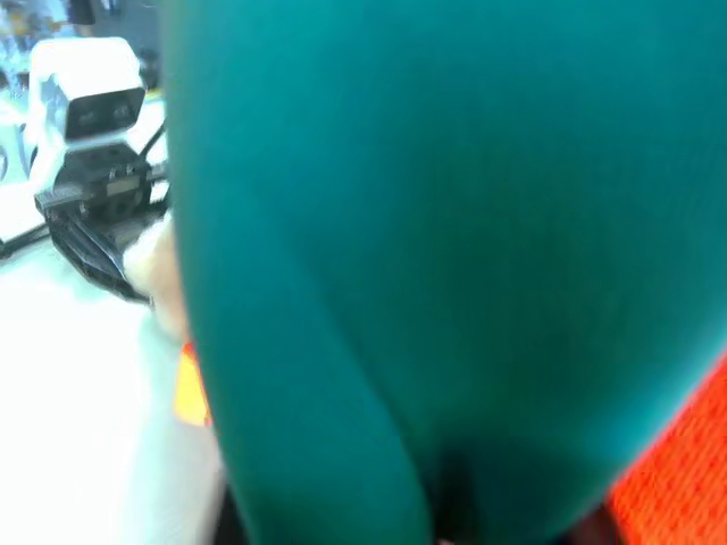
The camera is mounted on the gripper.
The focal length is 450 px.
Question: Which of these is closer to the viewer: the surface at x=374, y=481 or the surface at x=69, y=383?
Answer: the surface at x=374, y=481

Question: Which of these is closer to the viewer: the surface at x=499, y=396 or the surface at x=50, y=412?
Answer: the surface at x=499, y=396

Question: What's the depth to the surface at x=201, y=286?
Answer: 2.3 inches

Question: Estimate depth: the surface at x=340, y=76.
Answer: 2.0 inches

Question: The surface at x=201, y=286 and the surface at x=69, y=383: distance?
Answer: 10.3 inches

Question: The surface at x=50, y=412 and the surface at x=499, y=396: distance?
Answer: 10.9 inches

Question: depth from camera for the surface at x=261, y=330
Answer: 2.3 inches

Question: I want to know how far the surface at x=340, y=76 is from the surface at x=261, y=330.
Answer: 1.3 inches

